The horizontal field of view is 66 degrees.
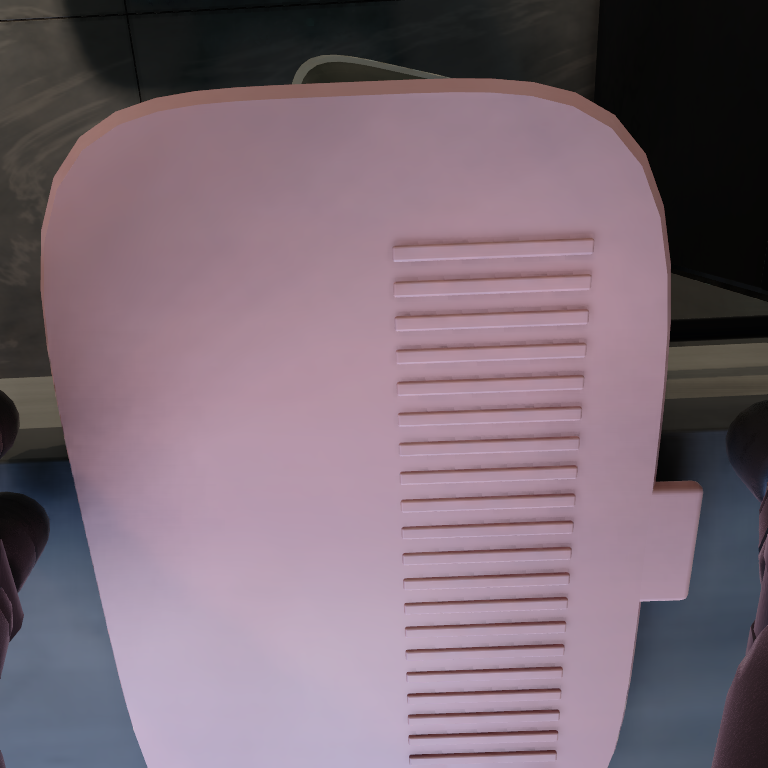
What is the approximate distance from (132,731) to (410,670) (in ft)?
0.33

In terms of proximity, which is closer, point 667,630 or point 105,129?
point 105,129

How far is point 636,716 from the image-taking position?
0.20 meters

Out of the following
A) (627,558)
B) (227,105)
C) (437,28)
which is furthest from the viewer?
(437,28)

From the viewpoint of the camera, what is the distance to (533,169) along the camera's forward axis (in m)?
0.13

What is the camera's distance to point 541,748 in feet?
0.59

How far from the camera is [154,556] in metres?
0.16

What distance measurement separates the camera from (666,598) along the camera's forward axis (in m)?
0.16

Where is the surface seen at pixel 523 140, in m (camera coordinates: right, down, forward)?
(0.030, -0.052, 0.126)

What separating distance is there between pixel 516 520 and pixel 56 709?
16.3 cm

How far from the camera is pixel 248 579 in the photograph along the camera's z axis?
0.16 meters

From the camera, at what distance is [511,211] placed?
0.427ft

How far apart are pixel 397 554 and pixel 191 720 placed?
0.276ft

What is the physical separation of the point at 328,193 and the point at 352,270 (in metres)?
0.02

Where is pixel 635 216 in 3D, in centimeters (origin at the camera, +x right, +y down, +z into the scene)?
(5.6, -3.7, 13.1)

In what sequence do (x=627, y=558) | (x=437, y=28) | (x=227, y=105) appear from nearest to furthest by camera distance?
1. (x=227, y=105)
2. (x=627, y=558)
3. (x=437, y=28)

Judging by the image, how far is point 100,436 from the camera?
14.7cm

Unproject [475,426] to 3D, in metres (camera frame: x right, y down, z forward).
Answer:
(0.023, 0.010, 0.146)

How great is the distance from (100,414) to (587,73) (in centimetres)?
96.9

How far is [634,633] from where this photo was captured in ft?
0.55

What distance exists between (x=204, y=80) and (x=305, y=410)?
3.028ft

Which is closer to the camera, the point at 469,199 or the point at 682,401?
the point at 469,199

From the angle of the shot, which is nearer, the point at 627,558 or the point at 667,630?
the point at 627,558
